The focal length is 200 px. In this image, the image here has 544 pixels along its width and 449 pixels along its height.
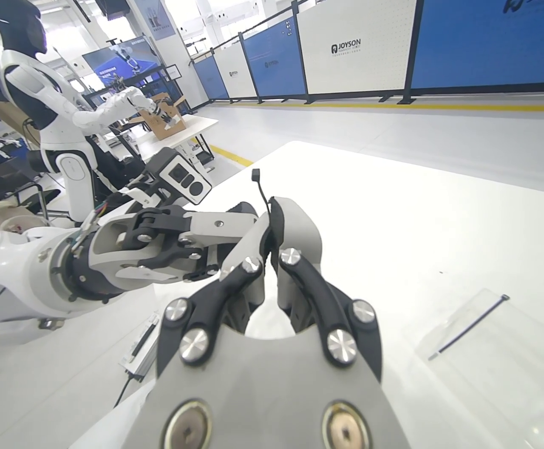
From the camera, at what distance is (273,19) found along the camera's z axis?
2573 millimetres

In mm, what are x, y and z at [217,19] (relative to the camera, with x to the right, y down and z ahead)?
(-1231, -4250, 4087)

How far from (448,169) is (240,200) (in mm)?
1423

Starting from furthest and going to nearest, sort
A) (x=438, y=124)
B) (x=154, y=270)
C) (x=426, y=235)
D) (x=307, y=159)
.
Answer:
(x=438, y=124), (x=307, y=159), (x=426, y=235), (x=154, y=270)

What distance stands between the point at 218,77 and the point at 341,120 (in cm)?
343.1

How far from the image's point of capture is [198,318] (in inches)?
2.54

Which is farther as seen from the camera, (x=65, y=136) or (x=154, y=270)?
(x=65, y=136)

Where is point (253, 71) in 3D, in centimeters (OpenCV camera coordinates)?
(-35.7, -252.6, 332.8)

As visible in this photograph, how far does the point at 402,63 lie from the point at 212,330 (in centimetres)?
266.1

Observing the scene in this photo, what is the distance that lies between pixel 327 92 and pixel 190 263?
3071mm

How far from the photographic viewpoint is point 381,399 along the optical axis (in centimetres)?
4.9

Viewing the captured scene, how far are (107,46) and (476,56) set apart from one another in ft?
19.024

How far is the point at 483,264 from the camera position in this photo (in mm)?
251

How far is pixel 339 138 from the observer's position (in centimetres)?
187.6

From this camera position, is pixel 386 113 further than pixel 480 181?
Yes

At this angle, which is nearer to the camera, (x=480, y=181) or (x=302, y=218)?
(x=302, y=218)

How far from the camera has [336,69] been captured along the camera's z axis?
7.610ft

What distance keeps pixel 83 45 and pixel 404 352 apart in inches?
249.63

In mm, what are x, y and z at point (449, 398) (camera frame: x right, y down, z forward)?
(166, 174, 180)

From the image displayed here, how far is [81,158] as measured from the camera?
4.311 feet

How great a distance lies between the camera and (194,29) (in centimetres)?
420.4

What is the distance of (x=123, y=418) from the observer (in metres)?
0.503

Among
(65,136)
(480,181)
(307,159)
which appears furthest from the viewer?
(65,136)
